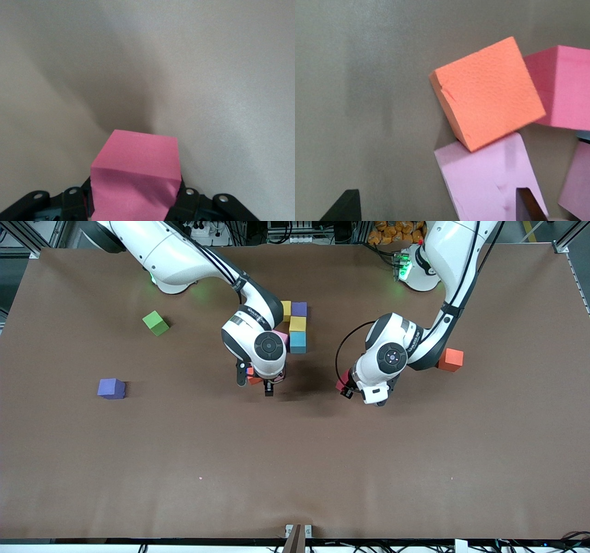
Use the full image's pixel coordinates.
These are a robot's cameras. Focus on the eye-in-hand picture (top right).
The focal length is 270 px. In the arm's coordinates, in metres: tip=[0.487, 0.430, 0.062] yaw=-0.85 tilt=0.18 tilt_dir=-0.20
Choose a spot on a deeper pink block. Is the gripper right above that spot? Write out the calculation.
Deeper pink block: at (584, 87)
Spot straight below the gripper: (431, 164)
Error right in the image ≈ 0.108 m
Error up in the image ≈ 0.064 m
Image right, in the arm's axes = (cos(yaw), sin(yaw)) = (cos(-0.85), sin(-0.85)) = (0.660, -0.751)
Image up, in the arm's axes = (-sin(yaw), cos(yaw)) = (0.751, 0.660)
Move = error right × image right + error up × image up = 0.108 × (0.660, -0.751) + 0.064 × (0.751, 0.660) = (0.119, -0.039) m
Goal = tip + move = (0.487, 0.430) + (0.119, -0.039) = (0.606, 0.391) m
Distance to move = √(0.119² + (-0.039)²) = 0.125 m
Lined up (within 0.02 m)? 0.125 ≥ 0.02, so no
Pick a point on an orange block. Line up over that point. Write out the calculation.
Orange block: at (489, 91)
Spot straight below the gripper: (431, 164)
Error right in the image ≈ 0.036 m
Error up in the image ≈ 0.062 m
Image right, in the arm's axes = (cos(yaw), sin(yaw)) = (cos(-0.85), sin(-0.85)) = (0.660, -0.751)
Image up, in the arm's axes = (-sin(yaw), cos(yaw)) = (0.751, 0.660)
Move = error right × image right + error up × image up = 0.036 × (0.660, -0.751) + 0.062 × (0.751, 0.660) = (0.070, 0.014) m
Goal = tip + move = (0.487, 0.430) + (0.070, 0.014) = (0.557, 0.444) m
Distance to move = √(0.070² + 0.014²) = 0.071 m
Lined up already (within 0.02 m)? 0.071 ≥ 0.02, so no
